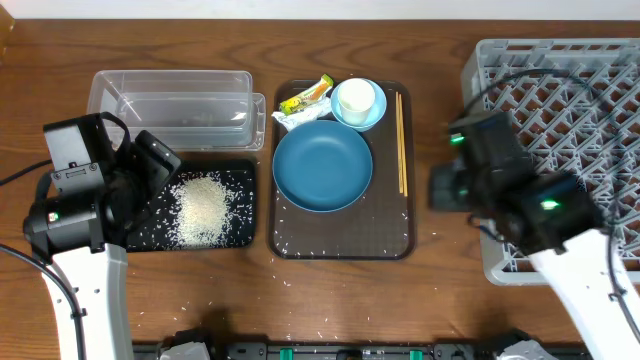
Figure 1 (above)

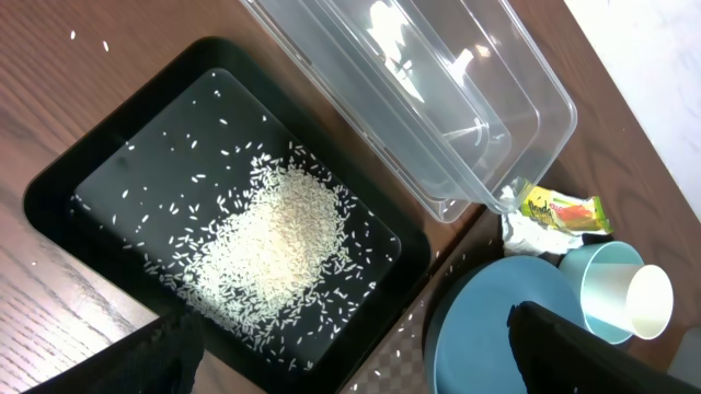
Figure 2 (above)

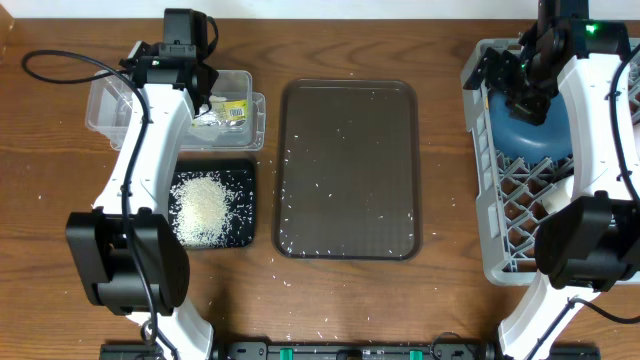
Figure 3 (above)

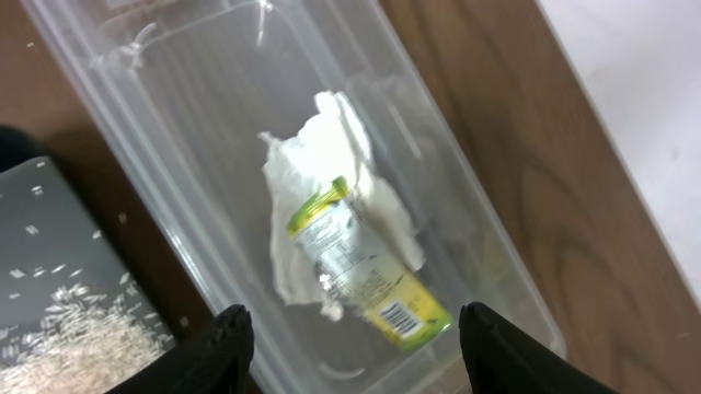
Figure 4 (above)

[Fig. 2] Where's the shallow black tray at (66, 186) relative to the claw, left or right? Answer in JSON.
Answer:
{"answer": "left"}
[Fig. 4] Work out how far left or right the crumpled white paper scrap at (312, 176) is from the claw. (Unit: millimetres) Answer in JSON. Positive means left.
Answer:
{"left_mm": 26}
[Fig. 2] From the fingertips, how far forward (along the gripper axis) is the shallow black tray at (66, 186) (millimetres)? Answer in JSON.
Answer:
{"answer_mm": 165}
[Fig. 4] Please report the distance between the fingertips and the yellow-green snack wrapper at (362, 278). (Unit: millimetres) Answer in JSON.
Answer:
{"answer_mm": 130}
